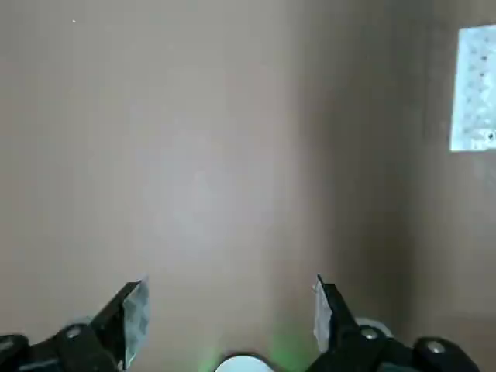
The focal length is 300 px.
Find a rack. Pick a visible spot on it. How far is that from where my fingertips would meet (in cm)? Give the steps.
Where the fingertips would meet: pixel (233, 287), depth ≈ 15.6 cm
Rack: pixel (474, 89), depth ≈ 55.3 cm
Forward = object depth - fingertip depth = 55.3 - 15.6 = 39.7 cm
Right of the fingertips ≈ 42.6 cm
Down from the fingertips ≈ -23.8 cm
Distance = sqrt(forward^2 + right^2 + down^2) = sqrt(39.7^2 + 42.6^2 + (-23.8)^2) = 62.9 cm
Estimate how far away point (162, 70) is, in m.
0.562
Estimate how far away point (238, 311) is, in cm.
67.4
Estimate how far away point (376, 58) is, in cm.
55.0
